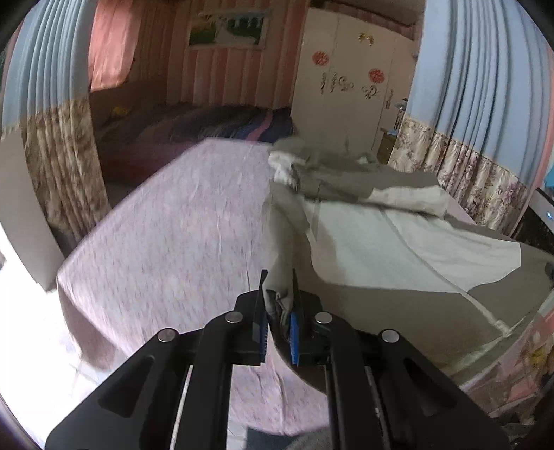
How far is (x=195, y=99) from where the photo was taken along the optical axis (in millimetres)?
2923

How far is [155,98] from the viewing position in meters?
2.622

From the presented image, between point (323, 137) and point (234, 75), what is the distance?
1.683 metres

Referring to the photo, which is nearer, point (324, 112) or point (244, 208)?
point (244, 208)

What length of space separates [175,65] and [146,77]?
53.4 cm

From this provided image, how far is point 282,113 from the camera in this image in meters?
2.713

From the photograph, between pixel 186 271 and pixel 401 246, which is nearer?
pixel 186 271

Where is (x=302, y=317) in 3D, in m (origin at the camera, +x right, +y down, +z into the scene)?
(0.010, 0.038, 0.082)

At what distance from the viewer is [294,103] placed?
2.452 metres

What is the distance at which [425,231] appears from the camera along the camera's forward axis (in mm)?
388

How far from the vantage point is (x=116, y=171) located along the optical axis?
1.594 m

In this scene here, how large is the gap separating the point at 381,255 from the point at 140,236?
388mm

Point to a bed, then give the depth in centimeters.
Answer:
[205, 127], 159.9 centimeters

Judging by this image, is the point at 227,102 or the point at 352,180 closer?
the point at 352,180

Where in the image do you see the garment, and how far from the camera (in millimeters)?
[382, 239], 349 millimeters

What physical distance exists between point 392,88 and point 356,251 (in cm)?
294.3

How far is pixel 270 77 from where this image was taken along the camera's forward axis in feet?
8.865

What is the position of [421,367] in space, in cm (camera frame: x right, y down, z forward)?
(4.8, 4.8, 4.9)

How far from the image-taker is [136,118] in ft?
5.928

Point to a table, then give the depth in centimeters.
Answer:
(164, 236), 30.3 centimeters
